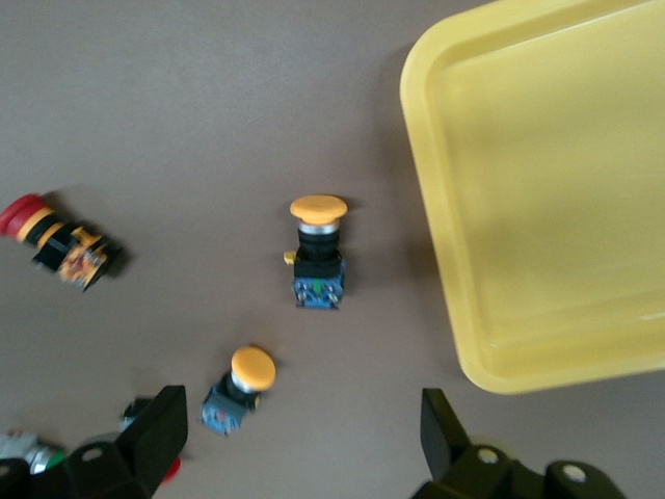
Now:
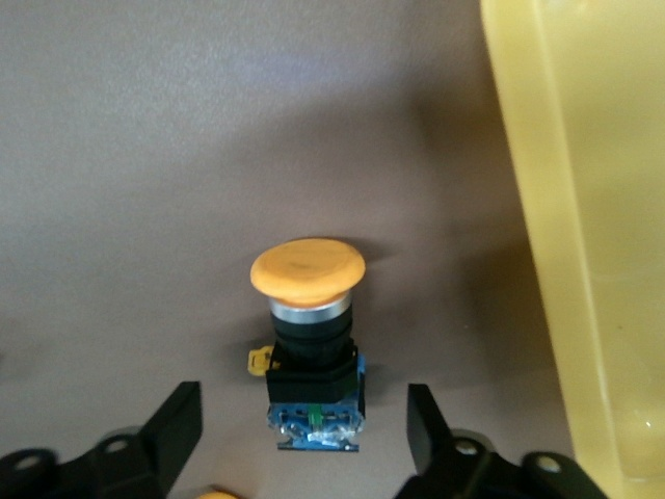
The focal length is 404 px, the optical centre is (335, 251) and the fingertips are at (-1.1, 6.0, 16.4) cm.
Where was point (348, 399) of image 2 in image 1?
[335, 278]
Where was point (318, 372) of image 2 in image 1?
[320, 261]
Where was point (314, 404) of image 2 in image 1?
[317, 279]
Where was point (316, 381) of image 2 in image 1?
[319, 266]
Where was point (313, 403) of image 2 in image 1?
[316, 278]
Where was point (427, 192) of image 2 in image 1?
[382, 174]
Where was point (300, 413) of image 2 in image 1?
[309, 285]
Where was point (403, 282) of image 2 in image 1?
[368, 222]
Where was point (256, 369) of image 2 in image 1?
[288, 259]
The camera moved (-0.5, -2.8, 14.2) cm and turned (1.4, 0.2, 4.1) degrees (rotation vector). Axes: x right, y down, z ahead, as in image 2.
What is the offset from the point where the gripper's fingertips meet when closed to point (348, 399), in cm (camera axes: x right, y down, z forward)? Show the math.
In image 1: (335, 278)
Lens distortion: small
Corrected for the turn = (335, 278) rotated by (-1.4, -0.2, -4.1) degrees = (336, 288)
Parallax in y = 288 - 399 = -111 px
Pixels from centre = 288 - 251 = 37 px
Depth = (focal length * move down - pixels from centre * move ahead) / parallax = (404 * (-2.8) - 37 * 14.2) / (-111) = (-1131.2 - 525.4) / (-111) = -1656.6 / (-111) = 14.9 cm
Right of the camera = (x - centre x) * depth / focal length = (348 - 335) * 14.9 / 404 = 0.5 cm
Down from the camera = (y - centre y) * depth / focal length = (399 - 251) * 14.9 / 404 = 5.5 cm
Offset = (right, down, depth) - fingertips = (0.5, 5.5, 14.9) - (-1.1, 6.0, 16.4) = (1.6, -0.5, -1.5) cm
Between the fingers? yes
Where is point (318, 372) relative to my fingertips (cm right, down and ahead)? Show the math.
In image 1: (320, 261)
Lens distortion: small
Corrected for the turn = (320, 261) rotated by (-1.4, -0.2, -4.1) degrees = (320, 272)
Parallax in y = 272 - 372 = -100 px
Pixels from centre = 272 - 251 = 21 px
Depth = (focal length * move down - pixels from centre * move ahead) / parallax = (404 * (-2.8) - 21 * 14.2) / (-100) = (-1131.2 - 298.2) / (-100) = -1429.4 / (-100) = 14.3 cm
Right of the camera = (x - centre x) * depth / focal length = (318 - 335) * 14.3 / 404 = -0.6 cm
Down from the camera = (y - centre y) * depth / focal length = (372 - 251) * 14.3 / 404 = 4.3 cm
Offset = (right, down, depth) - fingertips = (-0.6, 4.3, 14.3) - (-1.1, 6.0, 16.4) = (0.5, -1.7, -2.1) cm
Between the fingers? no
